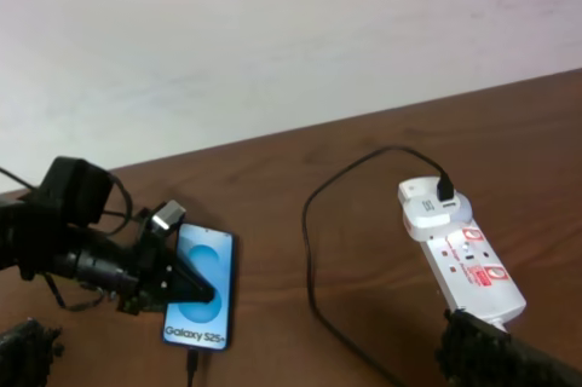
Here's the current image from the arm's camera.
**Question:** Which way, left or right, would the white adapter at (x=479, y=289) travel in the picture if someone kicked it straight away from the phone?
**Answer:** Right.

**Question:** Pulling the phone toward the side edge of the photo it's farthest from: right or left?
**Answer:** Right.

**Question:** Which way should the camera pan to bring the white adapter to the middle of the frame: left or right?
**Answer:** Right.

